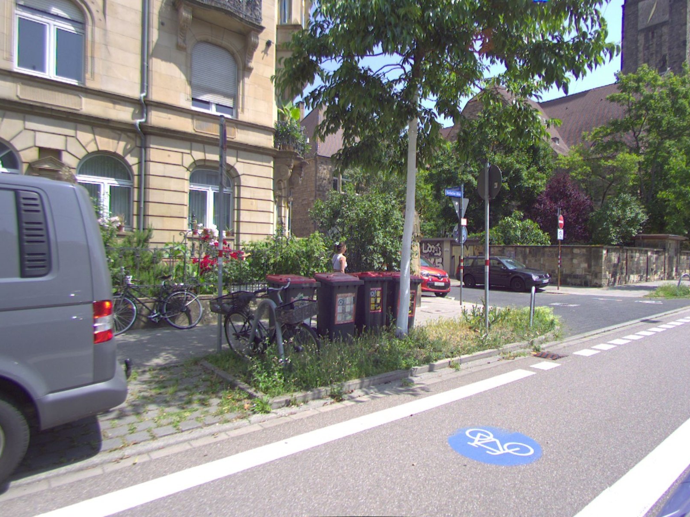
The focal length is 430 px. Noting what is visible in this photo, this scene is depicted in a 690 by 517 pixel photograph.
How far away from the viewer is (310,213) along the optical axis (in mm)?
10830

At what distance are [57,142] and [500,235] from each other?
2020cm

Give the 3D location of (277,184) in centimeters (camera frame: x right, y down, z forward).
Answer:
(-243, -256, 1550)

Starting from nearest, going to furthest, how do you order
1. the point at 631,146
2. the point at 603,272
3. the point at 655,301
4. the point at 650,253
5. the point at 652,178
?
the point at 655,301, the point at 603,272, the point at 650,253, the point at 631,146, the point at 652,178

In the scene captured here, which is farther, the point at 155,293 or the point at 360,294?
the point at 155,293

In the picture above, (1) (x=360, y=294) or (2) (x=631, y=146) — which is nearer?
(1) (x=360, y=294)

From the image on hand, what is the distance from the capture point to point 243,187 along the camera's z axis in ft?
47.6

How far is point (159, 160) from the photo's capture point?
42.4 feet

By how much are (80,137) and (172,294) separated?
23.9ft

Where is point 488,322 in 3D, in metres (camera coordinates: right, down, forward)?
(2.80, 1.20, 8.23)

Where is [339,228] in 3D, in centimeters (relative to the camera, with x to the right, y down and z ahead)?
(-15, -78, 1133)

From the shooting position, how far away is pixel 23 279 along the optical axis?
9.07 feet

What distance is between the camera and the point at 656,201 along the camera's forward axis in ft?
91.9

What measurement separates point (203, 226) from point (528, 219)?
57.8 ft

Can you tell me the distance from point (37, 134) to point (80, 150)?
0.95m

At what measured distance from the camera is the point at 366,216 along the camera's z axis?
10544 millimetres

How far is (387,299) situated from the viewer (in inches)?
274

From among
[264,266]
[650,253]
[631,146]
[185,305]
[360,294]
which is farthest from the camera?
[631,146]

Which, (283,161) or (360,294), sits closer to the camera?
(360,294)

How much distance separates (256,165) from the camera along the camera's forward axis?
14776mm

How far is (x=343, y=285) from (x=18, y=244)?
161 inches

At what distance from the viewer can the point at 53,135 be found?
37.7ft

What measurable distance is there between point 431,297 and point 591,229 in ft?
61.4
